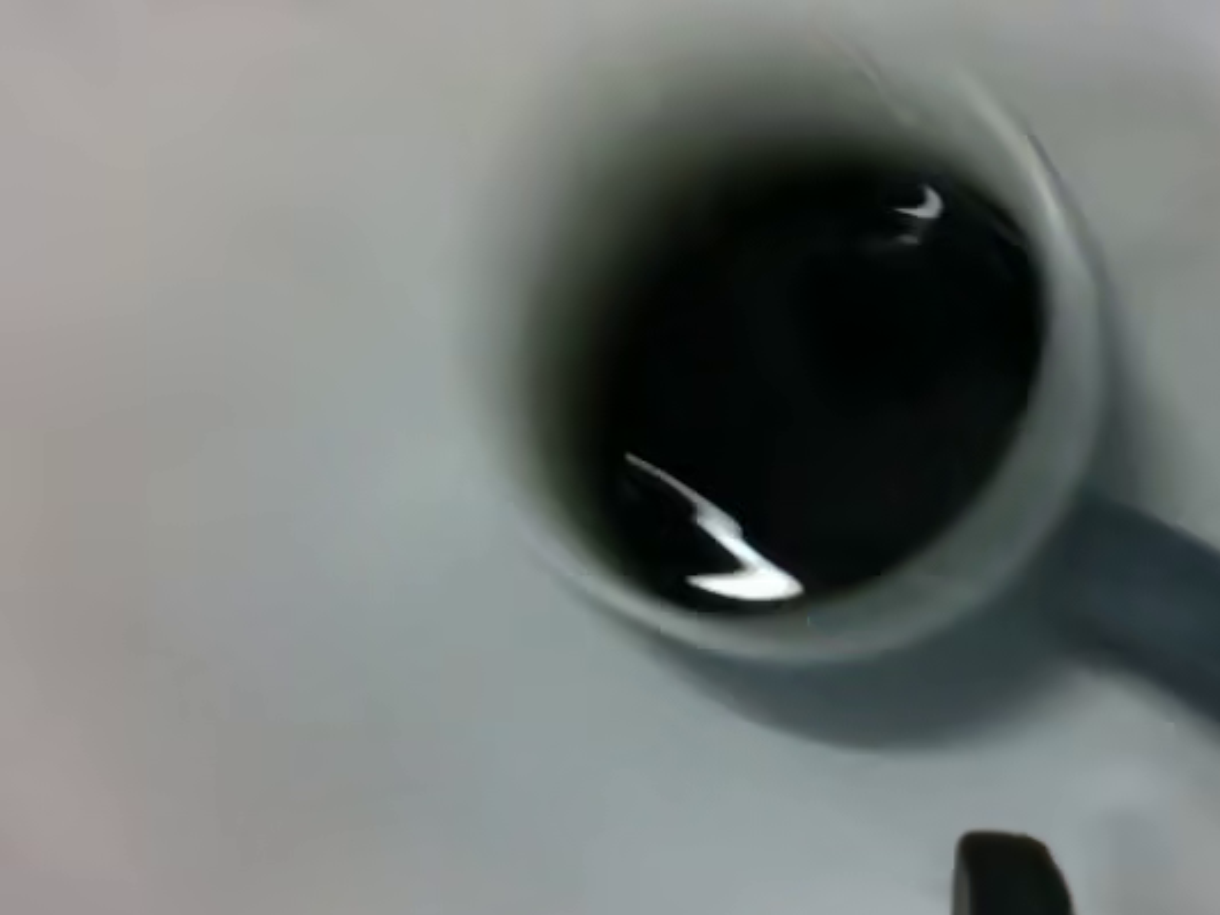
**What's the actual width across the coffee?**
9.2 centimetres

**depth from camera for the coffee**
28.5 centimetres

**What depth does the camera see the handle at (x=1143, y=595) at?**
25.4 centimetres

